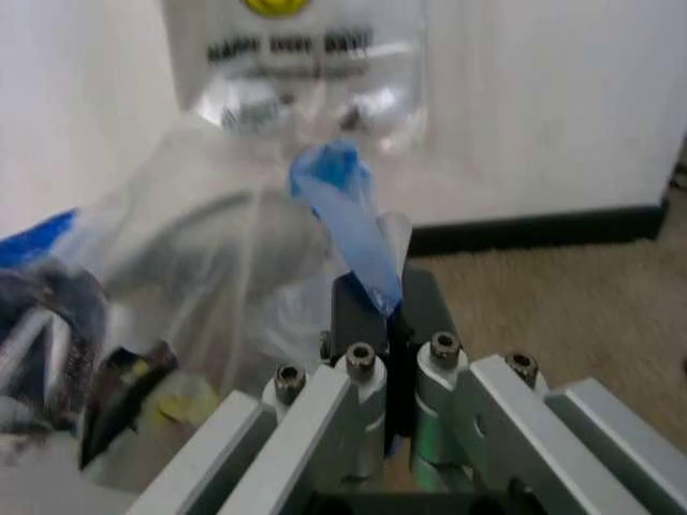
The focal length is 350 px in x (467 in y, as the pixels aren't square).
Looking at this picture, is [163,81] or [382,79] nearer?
[382,79]

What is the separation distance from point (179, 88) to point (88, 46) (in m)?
0.131

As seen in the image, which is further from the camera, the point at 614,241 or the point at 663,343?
the point at 614,241

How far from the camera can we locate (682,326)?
0.453 metres

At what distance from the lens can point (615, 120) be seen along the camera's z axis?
454mm

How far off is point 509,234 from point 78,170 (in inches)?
28.69

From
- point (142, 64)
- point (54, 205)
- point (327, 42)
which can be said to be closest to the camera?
point (327, 42)

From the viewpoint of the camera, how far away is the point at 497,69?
1.433 ft

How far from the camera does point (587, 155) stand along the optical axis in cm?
48.3

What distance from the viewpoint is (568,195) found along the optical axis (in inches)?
20.45

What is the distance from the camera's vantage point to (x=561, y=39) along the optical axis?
16.23 inches

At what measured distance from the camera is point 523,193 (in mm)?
525

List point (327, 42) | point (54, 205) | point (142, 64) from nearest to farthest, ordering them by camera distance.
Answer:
point (327, 42), point (142, 64), point (54, 205)

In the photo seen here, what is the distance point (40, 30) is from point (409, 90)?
507 millimetres

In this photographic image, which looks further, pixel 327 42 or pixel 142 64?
pixel 142 64

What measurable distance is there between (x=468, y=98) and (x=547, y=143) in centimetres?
12.6

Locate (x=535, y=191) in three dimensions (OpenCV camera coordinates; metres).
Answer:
(0.294, -0.079, 0.520)

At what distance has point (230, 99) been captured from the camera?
46.6 cm

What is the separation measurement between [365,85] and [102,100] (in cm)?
40.5

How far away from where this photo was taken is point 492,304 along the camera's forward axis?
20.88 inches

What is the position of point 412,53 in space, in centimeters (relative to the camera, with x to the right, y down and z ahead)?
(8.0, -17.0, 37.7)

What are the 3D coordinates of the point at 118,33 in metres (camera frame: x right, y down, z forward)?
(-0.298, -0.231, 0.467)
